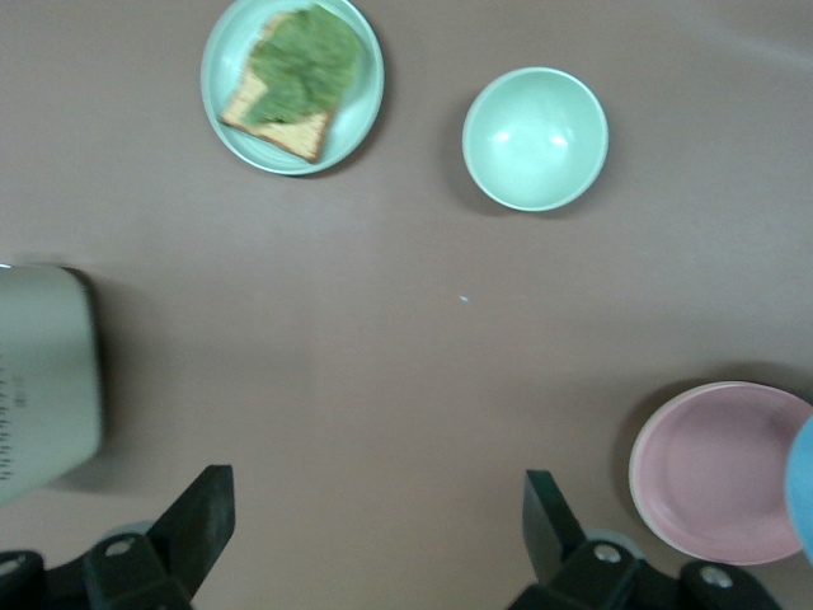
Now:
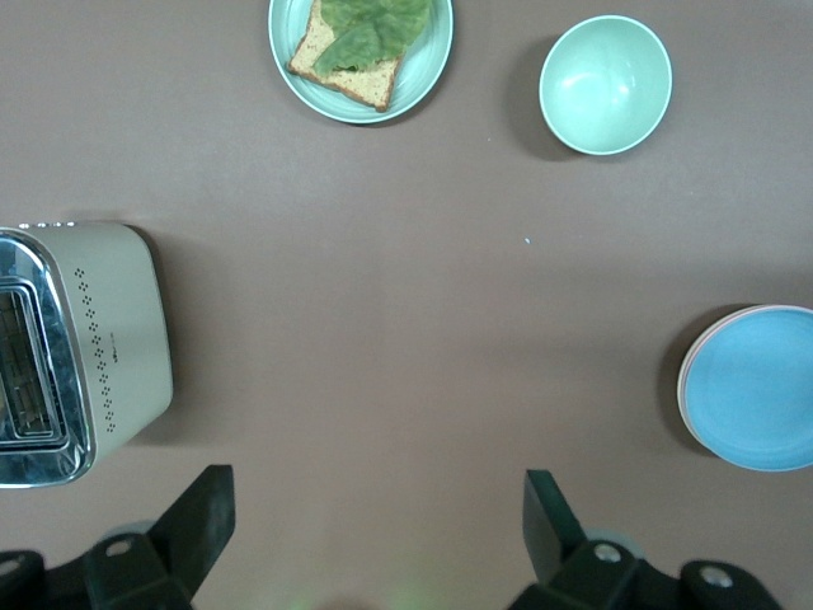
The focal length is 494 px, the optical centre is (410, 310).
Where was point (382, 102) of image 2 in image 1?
[312, 154]
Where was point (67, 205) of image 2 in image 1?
[14, 247]
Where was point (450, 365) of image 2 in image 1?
[381, 427]
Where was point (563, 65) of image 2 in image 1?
[494, 119]
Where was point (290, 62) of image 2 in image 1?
[222, 114]
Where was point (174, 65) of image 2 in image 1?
[119, 116]
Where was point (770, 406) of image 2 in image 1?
[741, 496]
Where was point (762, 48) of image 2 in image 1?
[715, 103]
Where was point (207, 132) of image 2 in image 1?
[147, 181]
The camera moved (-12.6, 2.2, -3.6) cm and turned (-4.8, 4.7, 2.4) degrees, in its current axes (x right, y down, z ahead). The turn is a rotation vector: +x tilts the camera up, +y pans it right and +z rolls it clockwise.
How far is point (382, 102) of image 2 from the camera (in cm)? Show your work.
In image 1: (312, 154)
Lens distortion: small
Corrected for the turn = (312, 154) rotated by (4.8, -4.7, -2.4) degrees = (258, 109)
Parallax in x = 258 − 382 = -124 px
Pixels from centre = 258 − 410 = -152 px
Depth = (focal length × move right − pixels from centre × move ahead) ÷ parallax = (494 × (-12.6) − (-152) × (-3.6)) ÷ (-124) = (-6224.4 − 547.2) ÷ (-124) = -6771.6 ÷ (-124) = 54.6 cm
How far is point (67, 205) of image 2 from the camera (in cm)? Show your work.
In image 1: (14, 247)
Lens distortion: small
Corrected for the turn = (14, 247) rotated by (4.8, -4.7, -2.4) degrees = (-67, 217)
Parallax in x = -67 − 67 = -134 px
Pixels from centre = -67 − 410 = -477 px
Depth = (focal length × move right − pixels from centre × move ahead) ÷ parallax = (494 × (-12.6) − (-477) × (-3.6)) ÷ (-134) = (-6224.4 − 1717.2) ÷ (-134) = -7941.6 ÷ (-134) = 59.3 cm
